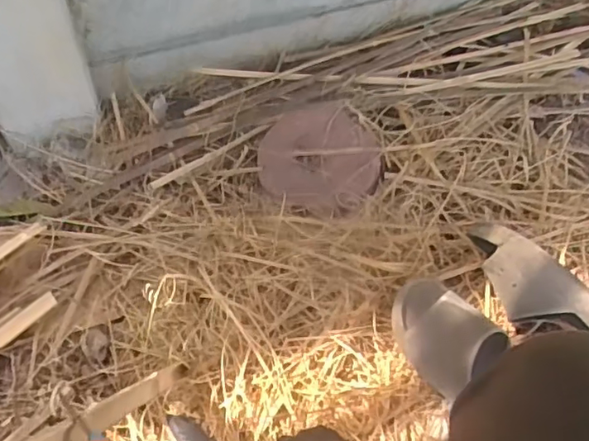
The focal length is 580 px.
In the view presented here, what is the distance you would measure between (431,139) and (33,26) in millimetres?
703

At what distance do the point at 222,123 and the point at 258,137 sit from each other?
7.4 cm

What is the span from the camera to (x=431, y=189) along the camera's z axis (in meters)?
0.988

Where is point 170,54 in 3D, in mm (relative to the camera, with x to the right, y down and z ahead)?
(-243, -327, 1131)

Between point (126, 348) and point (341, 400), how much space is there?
1.077ft

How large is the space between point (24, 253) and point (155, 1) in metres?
0.503

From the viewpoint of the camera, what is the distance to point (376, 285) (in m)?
0.877

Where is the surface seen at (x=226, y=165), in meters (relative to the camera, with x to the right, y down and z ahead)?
(-0.122, -0.098, 1.027)

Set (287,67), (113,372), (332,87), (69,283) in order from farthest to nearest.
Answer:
(287,67) → (332,87) → (69,283) → (113,372)

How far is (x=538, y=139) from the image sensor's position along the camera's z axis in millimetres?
1071

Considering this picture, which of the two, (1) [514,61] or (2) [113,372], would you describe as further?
(1) [514,61]

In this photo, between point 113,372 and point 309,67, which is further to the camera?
point 309,67

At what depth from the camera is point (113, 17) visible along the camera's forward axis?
103.7 centimetres

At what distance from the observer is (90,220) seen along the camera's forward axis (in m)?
1.001

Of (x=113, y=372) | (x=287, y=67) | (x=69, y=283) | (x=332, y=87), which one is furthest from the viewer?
(x=287, y=67)

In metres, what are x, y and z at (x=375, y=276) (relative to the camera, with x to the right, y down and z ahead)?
(0.125, 0.086, 0.883)

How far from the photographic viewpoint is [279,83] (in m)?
1.140

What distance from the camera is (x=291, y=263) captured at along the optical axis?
2.894ft

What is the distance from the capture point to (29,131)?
41.42 inches

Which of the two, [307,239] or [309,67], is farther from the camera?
[309,67]

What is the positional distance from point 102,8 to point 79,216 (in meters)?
0.370

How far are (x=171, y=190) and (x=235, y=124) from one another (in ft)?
0.563

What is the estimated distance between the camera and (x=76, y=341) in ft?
2.850
